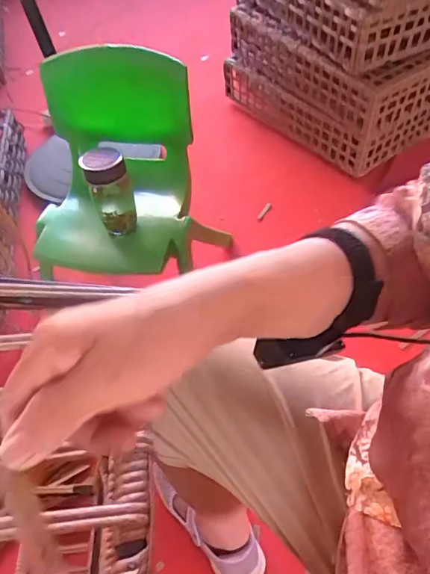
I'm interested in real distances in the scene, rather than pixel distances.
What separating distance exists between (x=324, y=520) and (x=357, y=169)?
130.5 cm

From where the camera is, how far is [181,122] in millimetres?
963

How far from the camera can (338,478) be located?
0.415 m

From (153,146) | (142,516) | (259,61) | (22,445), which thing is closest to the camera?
(22,445)

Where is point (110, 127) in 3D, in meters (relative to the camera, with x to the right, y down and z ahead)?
(-0.237, -0.360, 1.031)

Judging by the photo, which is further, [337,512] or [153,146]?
[153,146]

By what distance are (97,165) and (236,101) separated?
1.528 meters

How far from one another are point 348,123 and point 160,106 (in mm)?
855

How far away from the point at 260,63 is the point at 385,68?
921 mm

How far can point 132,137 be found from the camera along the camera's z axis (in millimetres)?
1030

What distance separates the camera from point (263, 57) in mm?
2151

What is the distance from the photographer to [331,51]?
1.546 meters

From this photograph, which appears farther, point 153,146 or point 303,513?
point 153,146

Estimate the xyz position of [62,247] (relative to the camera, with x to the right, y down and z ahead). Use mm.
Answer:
(-301, -79, 899)

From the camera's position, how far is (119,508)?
0.270 meters

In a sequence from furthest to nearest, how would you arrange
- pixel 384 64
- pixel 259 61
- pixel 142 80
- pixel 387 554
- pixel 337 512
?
pixel 259 61, pixel 384 64, pixel 142 80, pixel 337 512, pixel 387 554

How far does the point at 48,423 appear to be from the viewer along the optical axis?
0.678 ft

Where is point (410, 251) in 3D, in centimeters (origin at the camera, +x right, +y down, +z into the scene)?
(13.1, -2.4, 30.5)

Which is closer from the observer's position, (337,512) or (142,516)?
(142,516)

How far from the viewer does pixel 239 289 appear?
24.4 cm

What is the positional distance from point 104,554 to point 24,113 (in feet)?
6.113

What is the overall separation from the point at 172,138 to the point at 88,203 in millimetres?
239

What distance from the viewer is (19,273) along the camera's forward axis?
1.181m
